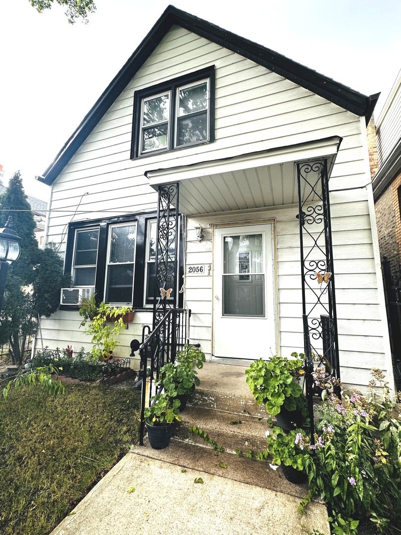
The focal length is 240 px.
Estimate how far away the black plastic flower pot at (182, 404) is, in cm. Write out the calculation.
Edges: (183, 394), (180, 412)
True size: about 18.8 cm
Apparent size = sqrt((183 - 180)^2 + (412 - 394)^2) = 18 px
Distance = focal length * true size / apparent size = 240 * 18.8 / 18 = 250.7 cm
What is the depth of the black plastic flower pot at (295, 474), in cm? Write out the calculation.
Edges: (280, 467), (307, 479)
True size: about 20.9 cm
Apparent size = sqrt((307 - 280)^2 + (479 - 467)^2) = 30 px
Distance = focal length * true size / apparent size = 240 * 20.9 / 30 = 167.2 cm
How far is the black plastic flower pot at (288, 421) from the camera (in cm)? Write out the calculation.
Edges: (276, 419), (304, 419)
True size: about 23.6 cm
Apparent size = 304 - 276 = 28 px
Distance = focal length * true size / apparent size = 240 * 23.6 / 28 = 202.3 cm
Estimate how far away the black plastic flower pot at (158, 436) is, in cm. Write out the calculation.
Edges: (146, 429), (173, 429)
True size: about 23.9 cm
Apparent size = 173 - 146 = 27 px
Distance = focal length * true size / apparent size = 240 * 23.9 / 27 = 212.4 cm
